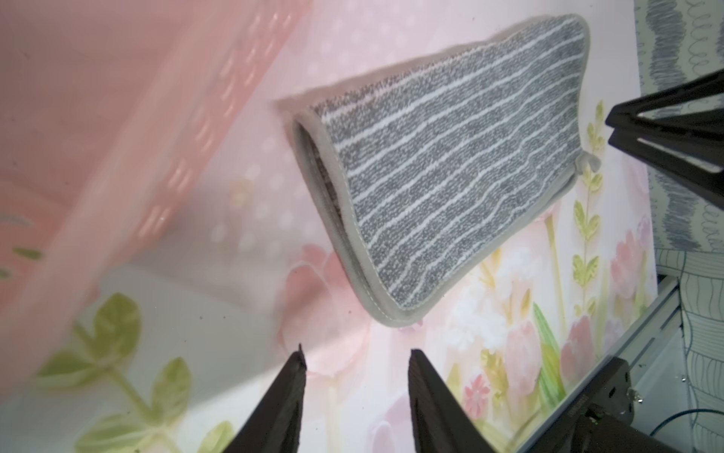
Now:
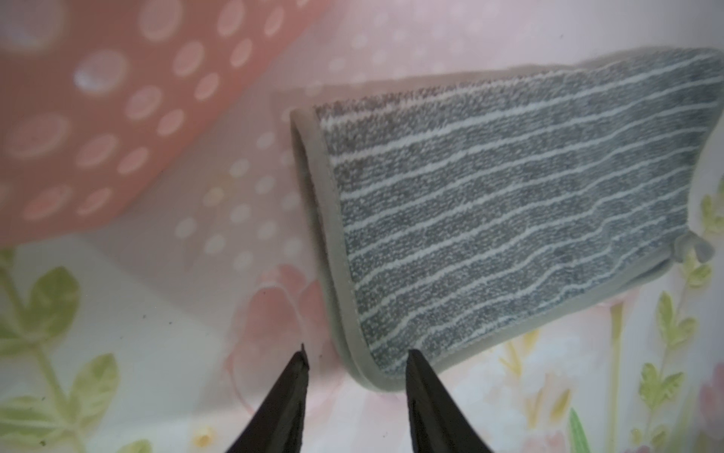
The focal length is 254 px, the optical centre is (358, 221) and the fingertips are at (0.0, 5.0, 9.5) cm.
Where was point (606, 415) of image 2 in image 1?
[556, 300]
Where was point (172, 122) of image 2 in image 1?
[209, 141]
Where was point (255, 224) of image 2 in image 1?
[275, 216]
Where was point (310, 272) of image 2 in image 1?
[328, 245]
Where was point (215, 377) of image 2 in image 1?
[271, 352]
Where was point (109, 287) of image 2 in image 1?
[164, 300]
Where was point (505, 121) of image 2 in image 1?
[450, 93]
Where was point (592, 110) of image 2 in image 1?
[506, 73]
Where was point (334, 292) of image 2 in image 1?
[354, 254]
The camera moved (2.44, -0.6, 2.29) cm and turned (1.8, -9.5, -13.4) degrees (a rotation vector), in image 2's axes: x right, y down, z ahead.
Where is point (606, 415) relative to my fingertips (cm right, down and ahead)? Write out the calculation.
Match in image 1: (556, 300)
Lens distortion: small, but non-square pixels can throw off triangulation
Depth ≈ 17.2 cm
Right of the camera ≈ 16.9 cm
Down from the camera ≈ 12.4 cm
From the fingertips = (right, down, depth) - fingertips = (16.9, 12.4, 17.2) - (0.0, 5.0, 9.5) = (16.9, 7.4, 7.7) cm
Would closing now pinch that exact spot? no
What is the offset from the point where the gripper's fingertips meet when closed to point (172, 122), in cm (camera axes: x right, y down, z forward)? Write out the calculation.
Match in image 1: (209, 141)
Lens distortion: small
With the camera's turn undone = (209, 141) rotated by (-1.8, 9.5, 13.4) degrees = (281, 130)
Parallax in x = 281 - 172 = 109 px
Pixels from centre = 281 - 358 = -77 px
Depth = (focal length * move right - pixels from centre * move ahead) / parallax = (254 * 2.44 - (-77) * 2.29) / 109 = (619.76 - (-176.33)) / 109 = 796.09 / 109 = 7.3 cm
Right of the camera ≈ -5.4 cm
Down from the camera ≈ -2.7 cm
From the fingertips = (right, down, depth) - fingertips = (-5.4, -2.7, 7.3) - (0.0, 5.0, 9.5) = (-5.4, -7.7, -2.2) cm
Would closing now pinch that exact spot? no
